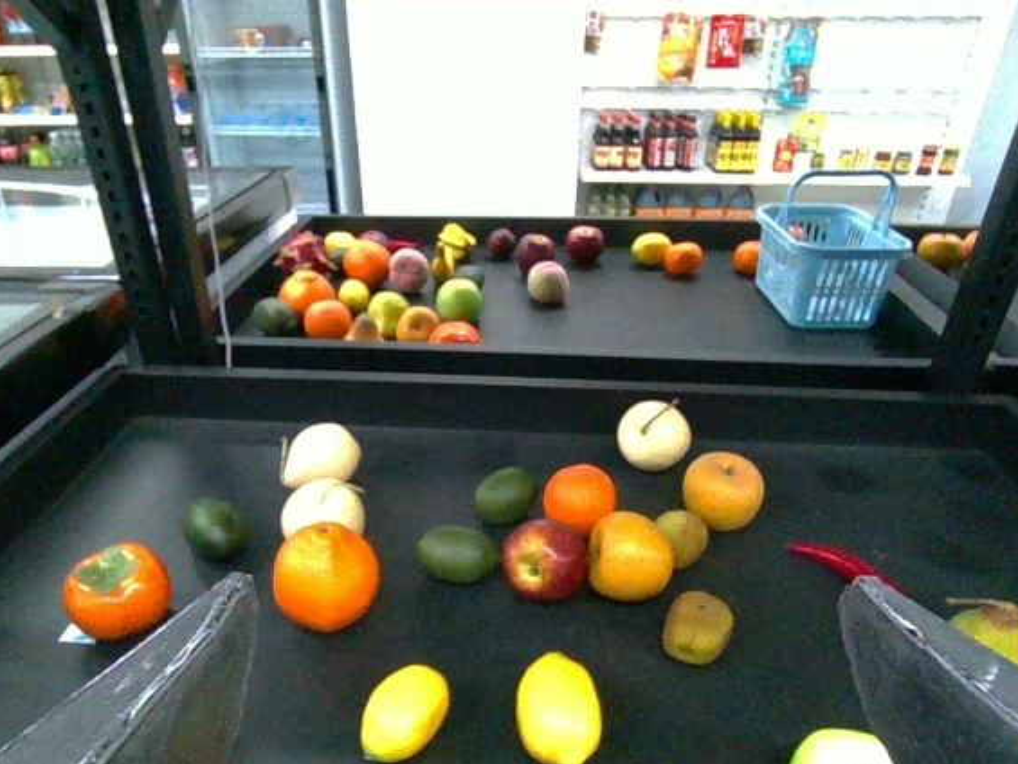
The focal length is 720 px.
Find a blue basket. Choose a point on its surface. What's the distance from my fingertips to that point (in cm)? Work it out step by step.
Where the fingertips would meet: at (541, 602), depth ~ 10.0 cm
Blue basket: at (831, 260), depth ~ 123.1 cm
Ahead = object depth - fingertip depth = 123.1 - 10.0 = 113.1 cm
Right of the fingertips ~ 59.0 cm
Down from the fingertips ~ -33.5 cm
Straight-line distance = sqrt(ahead**2 + right**2 + down**2) = sqrt(113.1**2 + 59.0**2 + (-33.5)**2) = 131.9 cm
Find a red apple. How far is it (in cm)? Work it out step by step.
Location: (541, 557)
Edge pixels: (501, 559), (586, 559)
Apparent size = 586 - 501 = 85 px
Physical size ~ 8.0 cm
Depth = focal length * physical size / apparent size = 720 * 8.0 / 85 = 67.8 cm
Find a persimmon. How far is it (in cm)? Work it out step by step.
Location: (116, 588)
Edge pixels: (103, 550), (131, 636)
Apparent size = sqrt((131 - 103)**2 + (636 - 550)**2) = 90 px
Physical size ~ 8.1 cm
Depth = focal length * physical size / apparent size = 720 * 8.1 / 90 = 64.8 cm
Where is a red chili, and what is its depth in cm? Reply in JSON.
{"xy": [838, 561], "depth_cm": 72.6}
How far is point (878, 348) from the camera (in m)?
1.234
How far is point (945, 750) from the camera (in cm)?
8.1
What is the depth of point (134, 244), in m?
0.906
